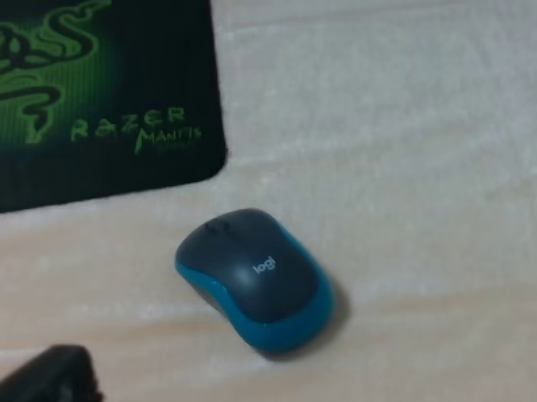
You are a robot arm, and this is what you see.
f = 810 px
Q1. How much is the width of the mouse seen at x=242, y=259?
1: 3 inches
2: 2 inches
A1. 2

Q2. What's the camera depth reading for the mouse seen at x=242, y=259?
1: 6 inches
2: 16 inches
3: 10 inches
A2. 2

